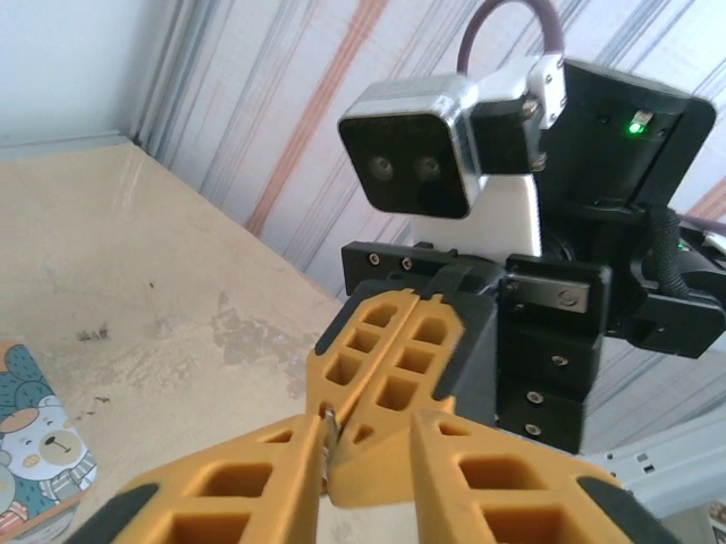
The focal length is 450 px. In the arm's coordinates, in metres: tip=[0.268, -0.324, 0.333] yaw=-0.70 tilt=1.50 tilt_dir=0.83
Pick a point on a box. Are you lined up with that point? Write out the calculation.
Box: at (47, 461)
Where the gripper would land if lowered vertically: below the image
Gap right in the image ≈ -0.092 m
Gap up in the image ≈ 0.111 m
Image right, in the arm's axes = (cos(yaw), sin(yaw)) = (cos(-0.70), sin(-0.70)) = (0.765, -0.644)
Image up, in the arm's axes = (-sin(yaw), cos(yaw)) = (0.644, 0.765)
Move = gap right × image right + gap up × image up = -0.092 × (0.765, -0.644) + 0.111 × (0.644, 0.765) = (0.001, 0.144) m
New position = tip + move = (0.268, -0.324) + (0.001, 0.144) = (0.269, -0.180) m
Distance to move = √(0.001² + 0.144²) = 0.144 m
Lined up (within 0.02 m)? 0.144 ≥ 0.02, so no
